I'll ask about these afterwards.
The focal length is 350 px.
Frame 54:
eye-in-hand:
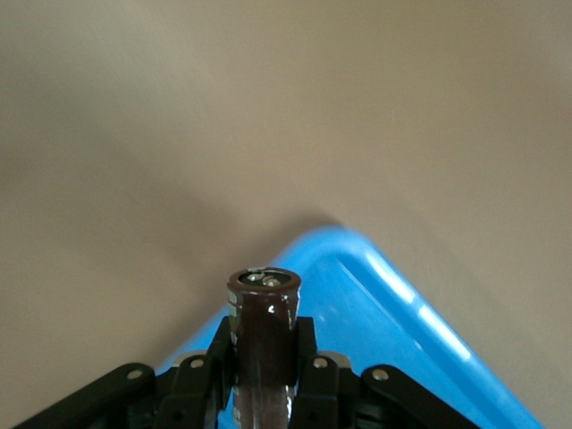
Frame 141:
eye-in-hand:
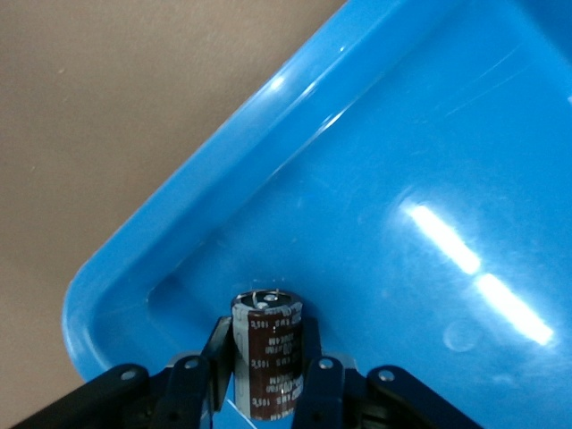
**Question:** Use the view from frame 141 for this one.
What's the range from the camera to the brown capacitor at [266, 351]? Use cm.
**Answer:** 13.9

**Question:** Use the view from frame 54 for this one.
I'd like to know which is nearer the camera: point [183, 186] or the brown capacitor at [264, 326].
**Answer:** brown capacitor at [264, 326]

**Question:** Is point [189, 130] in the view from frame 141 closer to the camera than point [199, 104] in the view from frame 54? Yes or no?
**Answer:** Yes

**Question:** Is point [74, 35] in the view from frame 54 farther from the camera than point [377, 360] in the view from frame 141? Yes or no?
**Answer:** Yes

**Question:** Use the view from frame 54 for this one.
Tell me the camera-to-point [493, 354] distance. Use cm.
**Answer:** 25.5

